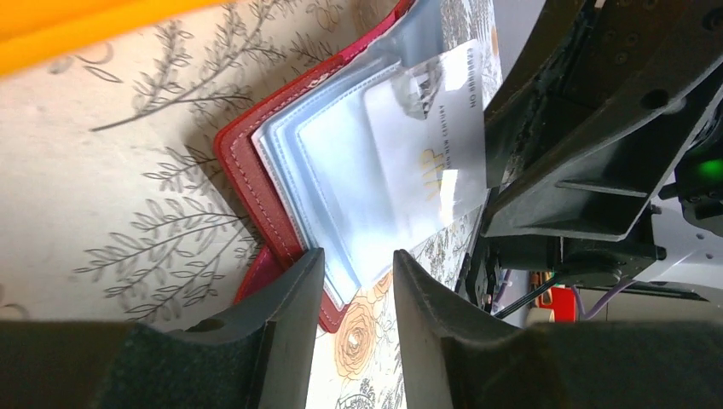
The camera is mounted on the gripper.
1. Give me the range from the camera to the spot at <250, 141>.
Maybe 11.1 cm.
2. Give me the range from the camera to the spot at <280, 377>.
Maybe 7.6 cm.
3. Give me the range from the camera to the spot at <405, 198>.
Maybe 16.7 cm.
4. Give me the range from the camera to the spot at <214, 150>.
Maybe 11.0 cm.
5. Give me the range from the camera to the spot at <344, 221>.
Maybe 15.1 cm.
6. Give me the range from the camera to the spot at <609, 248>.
Maybe 33.1 cm.
